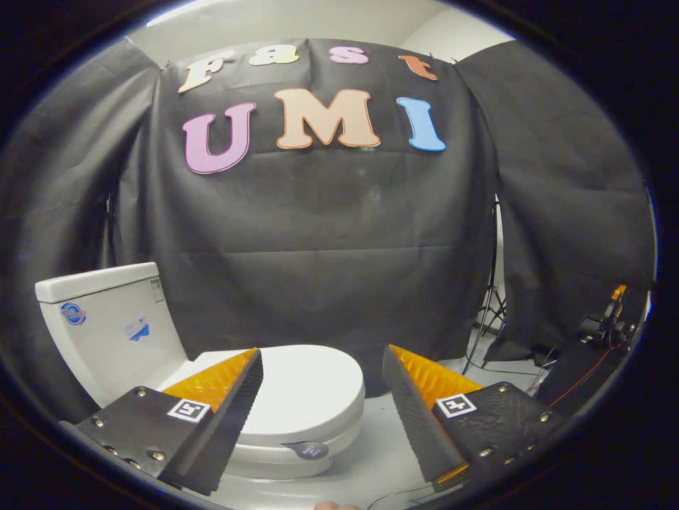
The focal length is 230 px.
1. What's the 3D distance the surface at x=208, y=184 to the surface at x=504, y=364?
approximately 1512mm
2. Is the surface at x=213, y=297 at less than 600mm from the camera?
no
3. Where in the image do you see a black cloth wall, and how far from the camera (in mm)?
x=318, y=234, 745mm
